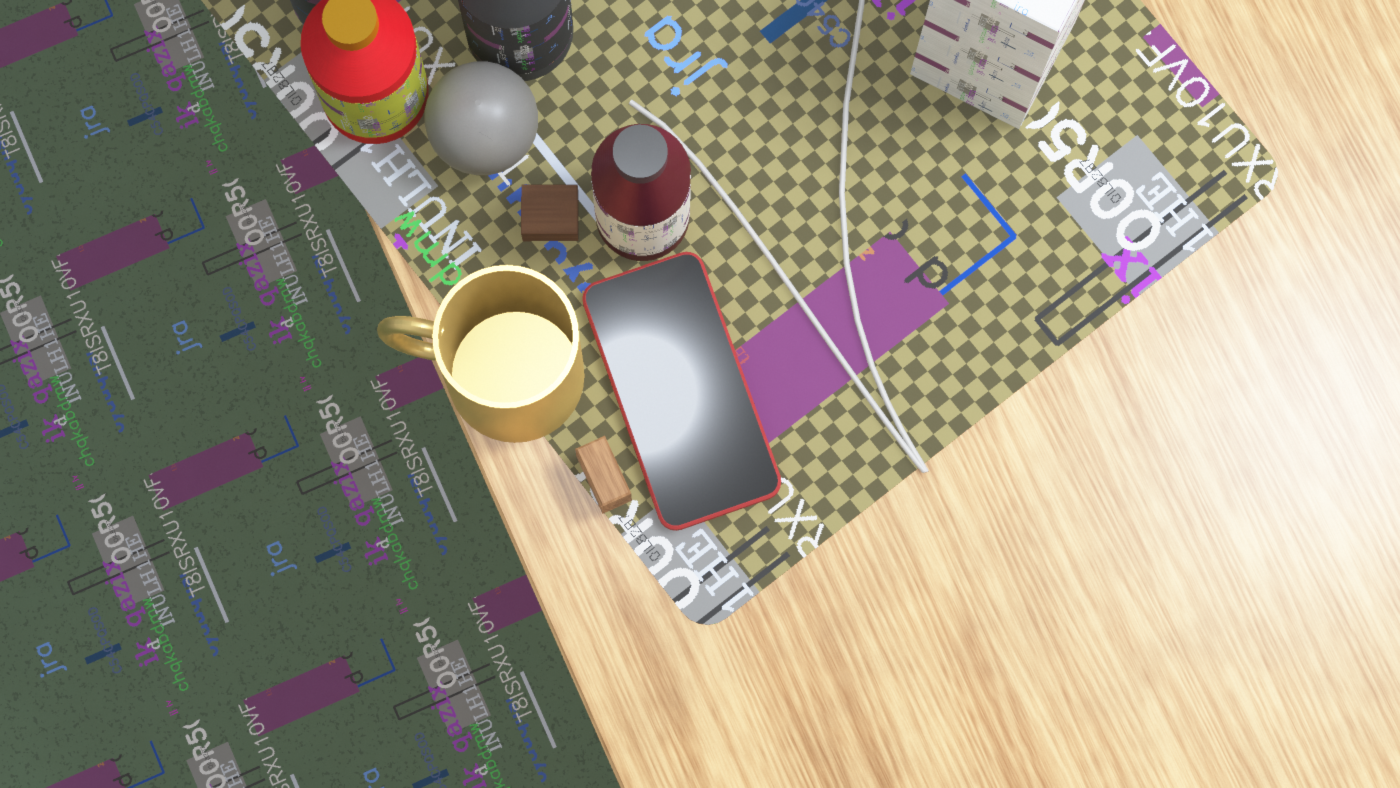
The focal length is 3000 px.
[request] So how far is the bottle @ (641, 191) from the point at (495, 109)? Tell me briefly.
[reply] I'd say 0.12 metres.
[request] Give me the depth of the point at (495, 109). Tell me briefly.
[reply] Somewhere near 1.73 metres.
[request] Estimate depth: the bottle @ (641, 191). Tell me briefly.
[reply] Maybe 1.66 metres.
